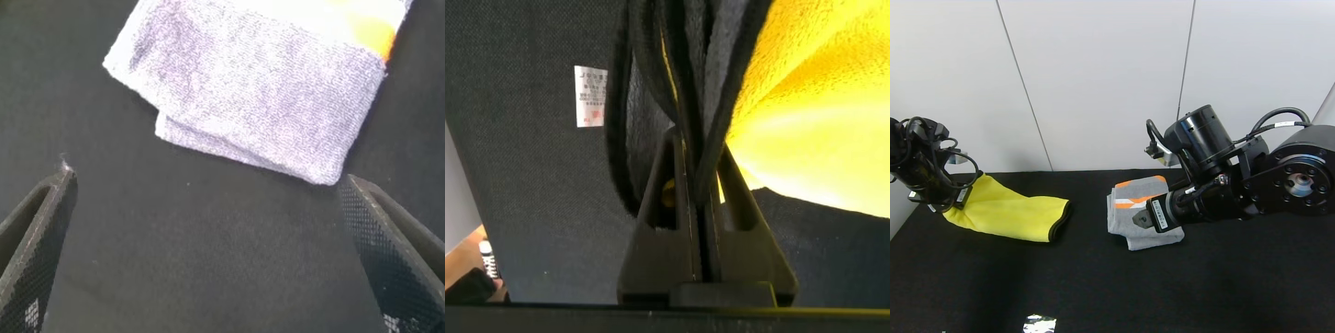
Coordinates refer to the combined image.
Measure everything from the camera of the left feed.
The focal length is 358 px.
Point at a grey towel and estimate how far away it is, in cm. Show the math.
Pixel: (256, 76)
Edge pixels: (125, 24), (374, 95)
Apparent size = √((374 - 125)² + (95 - 24)²) = 259 px
Actual size ≈ 16.8 cm
Depth = focal length · actual size / apparent size = 358 · 16.8 / 259 = 23.2 cm
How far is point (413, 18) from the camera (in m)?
0.261
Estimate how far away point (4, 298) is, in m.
0.076
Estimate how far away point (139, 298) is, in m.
0.298
